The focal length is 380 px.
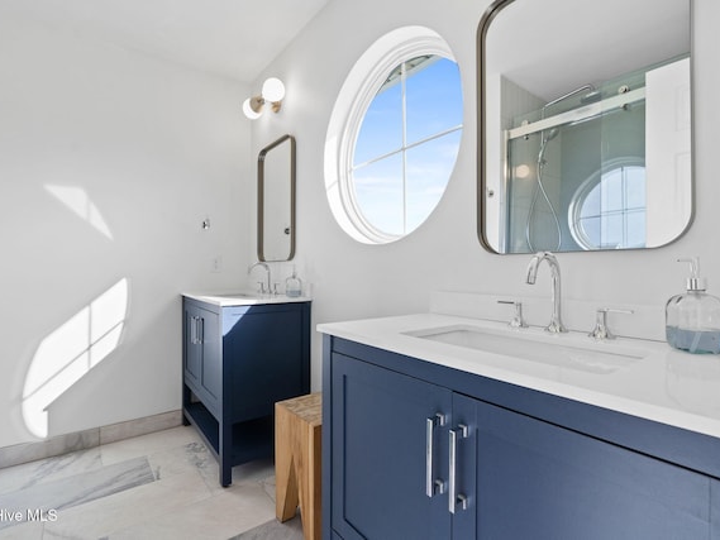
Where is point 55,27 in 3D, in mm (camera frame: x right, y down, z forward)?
(-1859, -1478, 2236)

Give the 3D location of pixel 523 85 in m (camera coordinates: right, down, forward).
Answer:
(0.55, -0.62, 1.30)

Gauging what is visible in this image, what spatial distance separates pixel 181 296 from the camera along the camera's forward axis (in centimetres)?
268

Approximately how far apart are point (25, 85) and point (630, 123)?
299 centimetres

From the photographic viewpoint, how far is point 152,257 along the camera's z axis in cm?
257

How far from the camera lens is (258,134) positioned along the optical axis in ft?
9.43

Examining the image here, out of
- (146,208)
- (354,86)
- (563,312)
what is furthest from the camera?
(146,208)

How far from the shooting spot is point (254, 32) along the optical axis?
2.37 metres

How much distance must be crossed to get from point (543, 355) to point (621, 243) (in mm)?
374

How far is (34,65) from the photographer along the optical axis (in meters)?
2.19

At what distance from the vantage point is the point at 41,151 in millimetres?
2191

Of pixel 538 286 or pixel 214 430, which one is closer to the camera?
pixel 538 286

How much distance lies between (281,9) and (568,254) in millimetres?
2085

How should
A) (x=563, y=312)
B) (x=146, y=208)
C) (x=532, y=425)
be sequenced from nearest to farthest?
(x=532, y=425) → (x=563, y=312) → (x=146, y=208)

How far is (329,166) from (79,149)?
1.60 metres

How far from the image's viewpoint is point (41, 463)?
2.12m

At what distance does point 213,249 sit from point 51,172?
1.06 m

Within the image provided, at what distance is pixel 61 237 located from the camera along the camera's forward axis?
225cm

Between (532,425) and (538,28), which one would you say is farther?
(538,28)

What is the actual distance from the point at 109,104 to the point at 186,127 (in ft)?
1.57

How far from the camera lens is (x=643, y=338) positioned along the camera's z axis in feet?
3.31

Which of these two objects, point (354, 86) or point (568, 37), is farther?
point (354, 86)

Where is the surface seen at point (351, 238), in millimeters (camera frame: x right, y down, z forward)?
(-50, -166, 1991)
